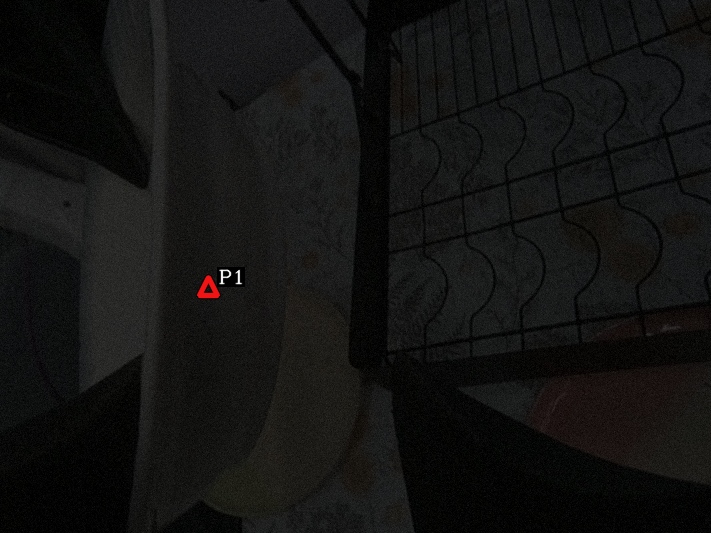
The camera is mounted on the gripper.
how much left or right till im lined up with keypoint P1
left: 1.5 cm
